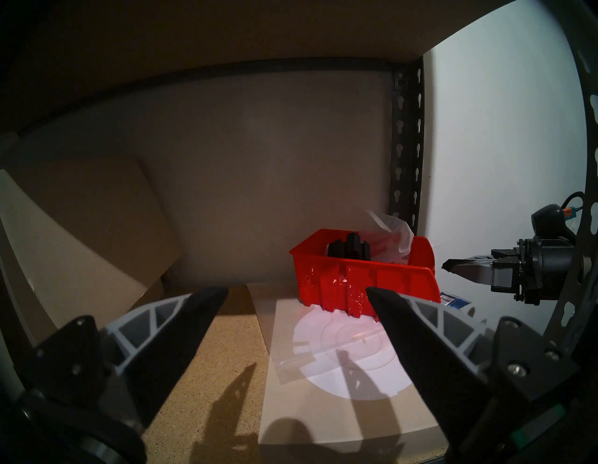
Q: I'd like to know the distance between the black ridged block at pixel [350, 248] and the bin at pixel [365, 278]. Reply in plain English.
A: Close to 3.5 cm.
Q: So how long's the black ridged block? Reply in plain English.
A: I'd put the black ridged block at 4.7 cm.
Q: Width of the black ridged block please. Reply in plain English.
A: Around 2.9 cm, I'd say.
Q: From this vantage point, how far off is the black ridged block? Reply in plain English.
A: 23.9 cm or so.
